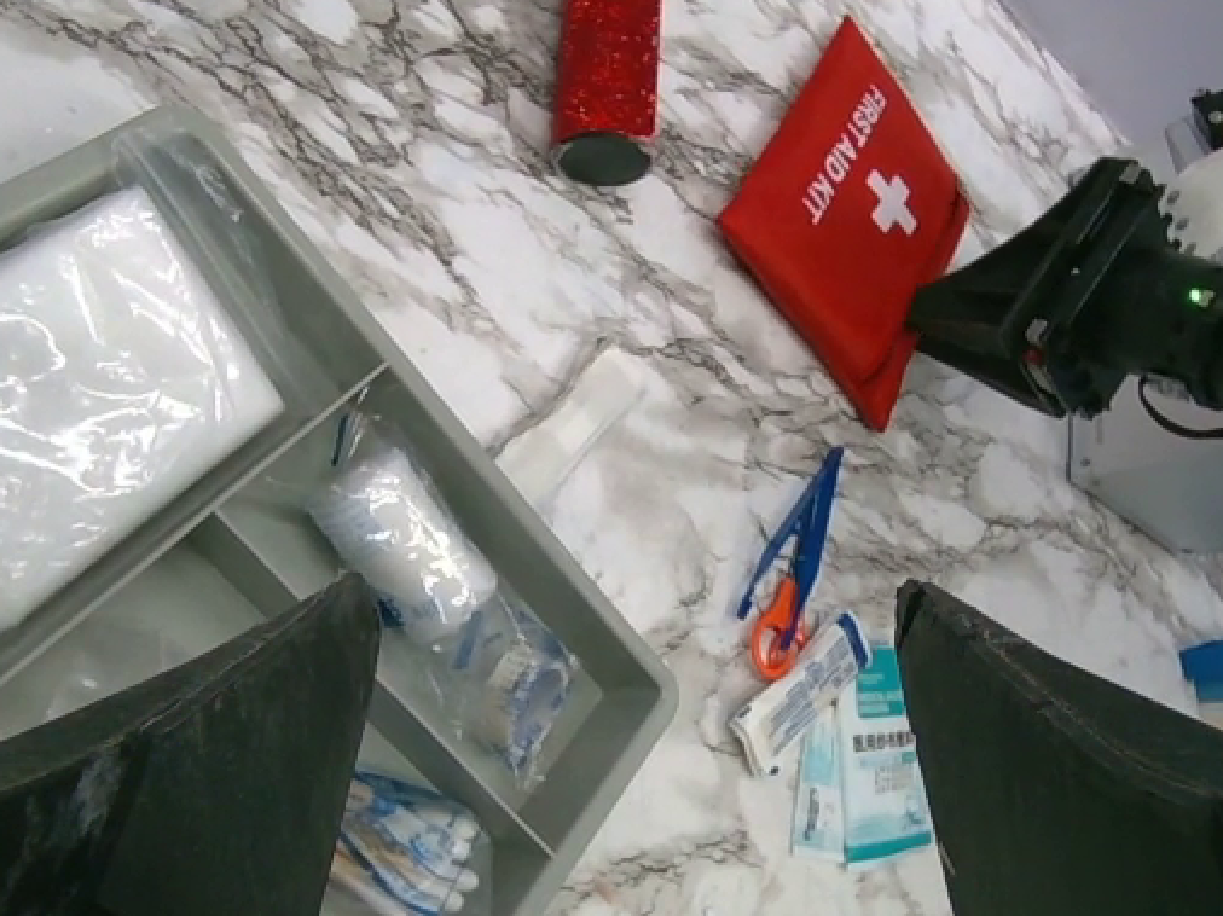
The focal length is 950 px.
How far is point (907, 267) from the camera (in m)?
0.477
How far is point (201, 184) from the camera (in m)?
0.250
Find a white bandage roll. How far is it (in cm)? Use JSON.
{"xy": [378, 513], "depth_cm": 26.8}
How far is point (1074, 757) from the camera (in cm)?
8.3
